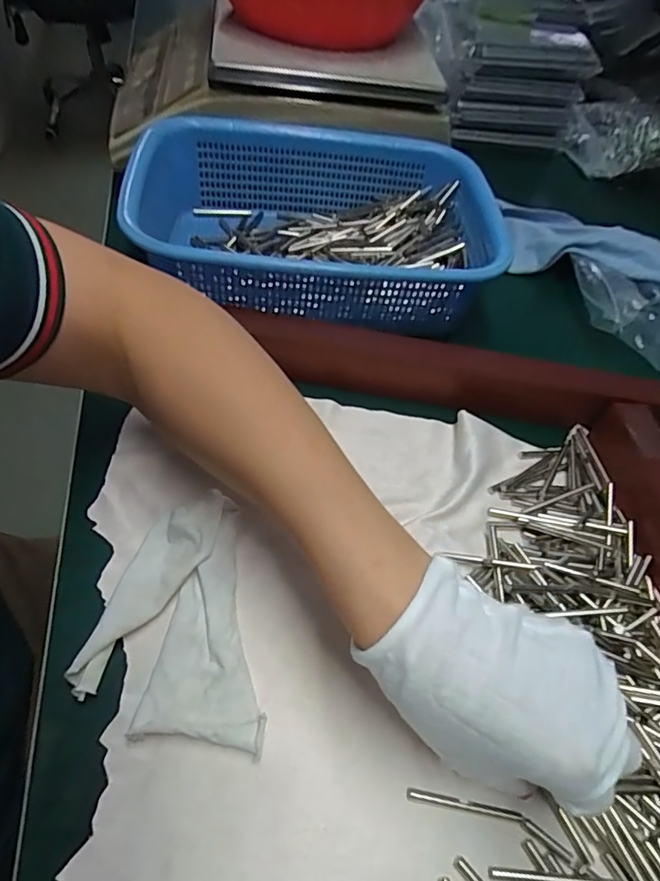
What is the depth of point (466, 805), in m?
0.235
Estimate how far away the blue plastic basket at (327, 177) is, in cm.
42.8
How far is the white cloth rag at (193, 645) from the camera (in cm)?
26.9
